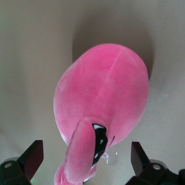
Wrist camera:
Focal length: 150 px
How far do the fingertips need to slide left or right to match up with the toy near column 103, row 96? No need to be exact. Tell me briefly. Roughly 18 millimetres right.
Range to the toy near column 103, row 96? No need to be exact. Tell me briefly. Estimated at 176 millimetres.
